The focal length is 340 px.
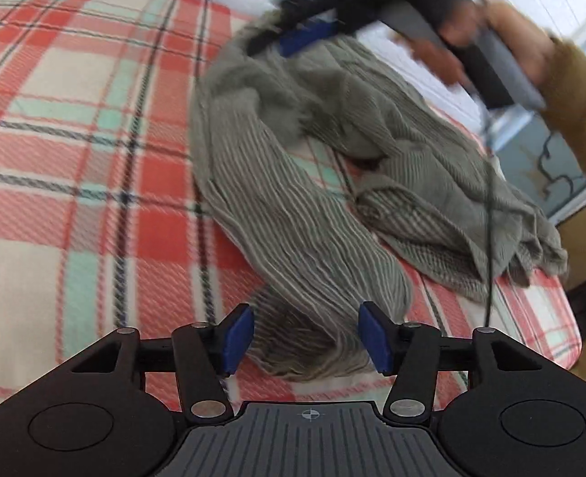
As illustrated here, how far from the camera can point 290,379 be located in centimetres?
15.9

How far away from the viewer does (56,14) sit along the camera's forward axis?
22.3 cm

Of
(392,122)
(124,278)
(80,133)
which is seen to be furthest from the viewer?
(392,122)

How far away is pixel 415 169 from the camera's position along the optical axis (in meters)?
0.268

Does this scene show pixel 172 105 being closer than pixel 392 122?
Yes

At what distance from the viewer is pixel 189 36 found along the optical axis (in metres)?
0.314

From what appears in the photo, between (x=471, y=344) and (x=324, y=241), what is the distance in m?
0.093

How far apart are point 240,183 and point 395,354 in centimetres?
12.1

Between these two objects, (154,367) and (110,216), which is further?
(110,216)

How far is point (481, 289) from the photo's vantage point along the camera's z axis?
11.23 inches

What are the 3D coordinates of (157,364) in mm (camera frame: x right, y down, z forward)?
(-37, 35, 84)

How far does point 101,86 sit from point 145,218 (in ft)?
0.413

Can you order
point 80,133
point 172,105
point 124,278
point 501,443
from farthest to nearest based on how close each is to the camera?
1. point 172,105
2. point 80,133
3. point 124,278
4. point 501,443

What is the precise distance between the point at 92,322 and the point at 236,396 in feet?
0.242

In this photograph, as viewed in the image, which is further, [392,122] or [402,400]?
[392,122]

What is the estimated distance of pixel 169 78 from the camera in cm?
25.3

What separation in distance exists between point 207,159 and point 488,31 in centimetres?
21.2

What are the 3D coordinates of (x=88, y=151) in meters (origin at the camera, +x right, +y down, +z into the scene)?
(-0.125, -0.051, 0.174)

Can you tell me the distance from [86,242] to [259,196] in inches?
3.64

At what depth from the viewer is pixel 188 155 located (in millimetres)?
214

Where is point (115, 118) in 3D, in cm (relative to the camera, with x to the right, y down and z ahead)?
(-12.2, -8.1, 19.9)

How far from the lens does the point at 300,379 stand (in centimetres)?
15.8

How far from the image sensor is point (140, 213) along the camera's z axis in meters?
0.172
